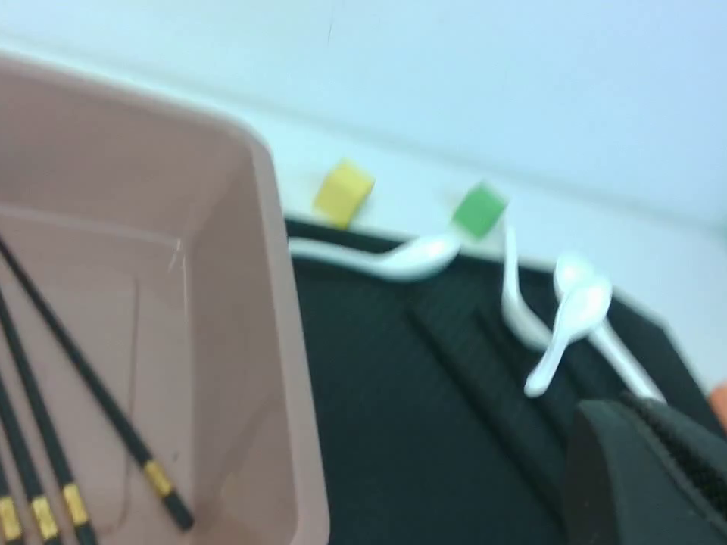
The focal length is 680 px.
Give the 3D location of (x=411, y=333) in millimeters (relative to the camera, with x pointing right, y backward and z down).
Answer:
(37, -521, 47)

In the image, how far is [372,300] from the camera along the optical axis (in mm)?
524

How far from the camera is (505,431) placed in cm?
49.7

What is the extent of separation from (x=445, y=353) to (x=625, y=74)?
0.387m

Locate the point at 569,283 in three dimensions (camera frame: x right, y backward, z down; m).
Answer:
(0.190, -0.635, 0.010)

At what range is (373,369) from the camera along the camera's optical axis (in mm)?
477

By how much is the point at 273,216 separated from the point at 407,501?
19.0cm

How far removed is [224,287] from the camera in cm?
40.8

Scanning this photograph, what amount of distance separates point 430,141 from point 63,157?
407 mm

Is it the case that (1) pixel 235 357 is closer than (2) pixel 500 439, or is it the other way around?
(1) pixel 235 357

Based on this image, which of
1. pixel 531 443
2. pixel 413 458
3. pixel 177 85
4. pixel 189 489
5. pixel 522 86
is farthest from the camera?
pixel 522 86

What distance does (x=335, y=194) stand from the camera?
56.6cm

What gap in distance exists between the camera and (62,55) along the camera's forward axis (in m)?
0.565

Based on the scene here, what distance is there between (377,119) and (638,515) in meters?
0.628

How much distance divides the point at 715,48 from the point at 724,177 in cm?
20.8

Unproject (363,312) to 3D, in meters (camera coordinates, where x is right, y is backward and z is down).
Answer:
(0.000, -0.510, 0.030)

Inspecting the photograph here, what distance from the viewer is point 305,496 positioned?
28.8 centimetres

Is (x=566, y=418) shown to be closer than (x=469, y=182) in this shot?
Yes

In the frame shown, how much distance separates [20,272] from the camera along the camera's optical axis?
395 mm

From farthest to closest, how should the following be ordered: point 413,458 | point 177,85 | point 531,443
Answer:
point 177,85, point 531,443, point 413,458

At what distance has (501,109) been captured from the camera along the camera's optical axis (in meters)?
0.713

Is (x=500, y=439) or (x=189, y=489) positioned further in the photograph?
(x=500, y=439)

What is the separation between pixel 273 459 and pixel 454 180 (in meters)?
0.467
